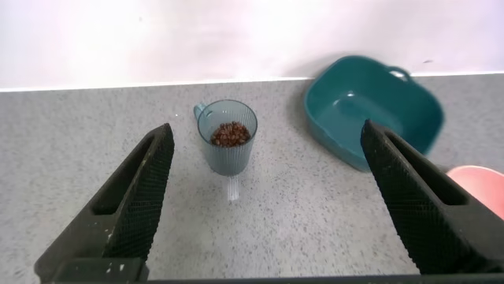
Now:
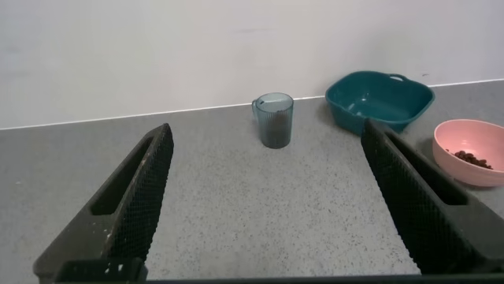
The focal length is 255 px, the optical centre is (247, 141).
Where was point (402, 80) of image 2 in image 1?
[403, 76]
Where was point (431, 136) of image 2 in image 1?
hidden
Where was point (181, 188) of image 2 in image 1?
hidden
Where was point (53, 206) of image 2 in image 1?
out of view
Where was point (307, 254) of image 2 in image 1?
out of view
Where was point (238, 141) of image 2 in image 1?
[175, 158]
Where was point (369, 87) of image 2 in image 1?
[360, 79]
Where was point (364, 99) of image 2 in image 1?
[351, 94]
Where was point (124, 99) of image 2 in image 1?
out of view
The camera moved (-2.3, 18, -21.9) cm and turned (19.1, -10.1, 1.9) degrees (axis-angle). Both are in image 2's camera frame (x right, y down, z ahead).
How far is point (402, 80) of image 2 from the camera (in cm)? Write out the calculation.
In image 1: (403, 76)
Lens distortion: small
With the camera's turn undone = (403, 76) rotated by (-19.1, 10.1, -1.9) degrees = (465, 153)
Parallax in y = 153 − 80 = 73 px
Pixels from centre = 153 − 141 = 12 px
Depth = (focal length × move down − pixels from centre × move ahead) / parallax = (255 × 18 − 12 × (-21.9)) / 73 = (4590 − (-262.8)) / 73 = 4852.8 / 73 = 66.5 cm
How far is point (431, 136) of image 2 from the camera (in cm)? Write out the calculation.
In image 1: hidden, so can't triangulate
Depth ≈ 57.9 cm
